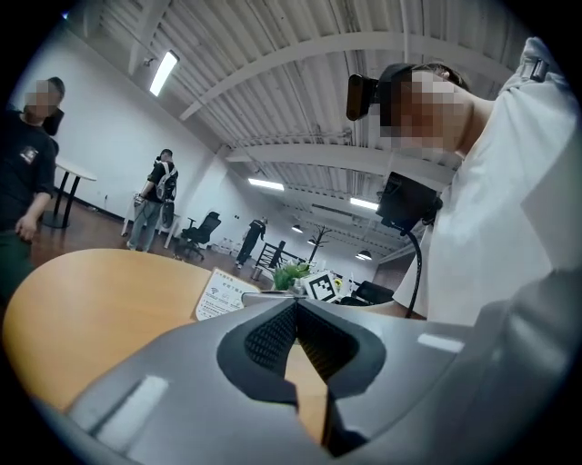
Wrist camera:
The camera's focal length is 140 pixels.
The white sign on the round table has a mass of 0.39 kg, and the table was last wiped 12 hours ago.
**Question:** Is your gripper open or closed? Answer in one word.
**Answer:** Open

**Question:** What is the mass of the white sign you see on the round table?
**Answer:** 0.39 kg

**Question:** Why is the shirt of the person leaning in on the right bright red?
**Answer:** It's white, not red.

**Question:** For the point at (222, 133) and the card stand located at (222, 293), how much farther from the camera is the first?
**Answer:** Around 297cm.

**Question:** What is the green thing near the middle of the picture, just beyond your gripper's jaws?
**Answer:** A leafy plant

